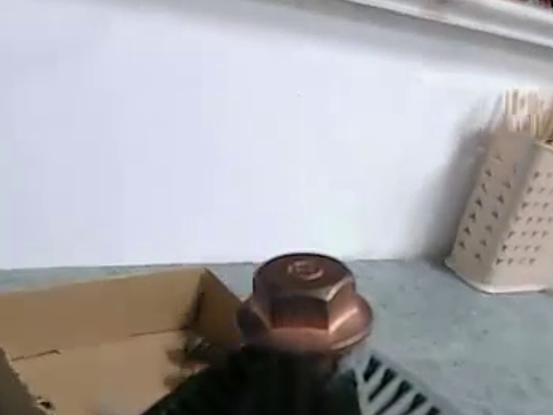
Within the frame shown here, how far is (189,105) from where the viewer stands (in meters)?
0.551

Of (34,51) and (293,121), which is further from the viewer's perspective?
(293,121)

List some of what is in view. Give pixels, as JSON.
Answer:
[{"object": "bolt", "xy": [307, 310]}]

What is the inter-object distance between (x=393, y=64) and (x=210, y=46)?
170 millimetres

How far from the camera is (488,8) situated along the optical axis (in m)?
0.603

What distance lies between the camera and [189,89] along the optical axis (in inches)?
21.50

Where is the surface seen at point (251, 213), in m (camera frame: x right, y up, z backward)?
(-0.021, -0.006, -0.621)

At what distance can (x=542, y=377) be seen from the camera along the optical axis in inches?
22.38

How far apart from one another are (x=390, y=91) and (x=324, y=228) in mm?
138

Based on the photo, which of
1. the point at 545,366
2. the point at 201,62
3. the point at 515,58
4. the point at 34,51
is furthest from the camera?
the point at 515,58

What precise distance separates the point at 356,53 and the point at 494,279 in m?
0.265

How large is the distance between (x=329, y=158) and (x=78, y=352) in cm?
27.7

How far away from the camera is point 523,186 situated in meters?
0.653

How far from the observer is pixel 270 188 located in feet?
2.026

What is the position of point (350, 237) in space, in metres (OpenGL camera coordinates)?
(0.071, -0.029, -0.686)

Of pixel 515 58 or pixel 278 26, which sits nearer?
pixel 278 26

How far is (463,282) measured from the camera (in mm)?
707

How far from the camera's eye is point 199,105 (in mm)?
554
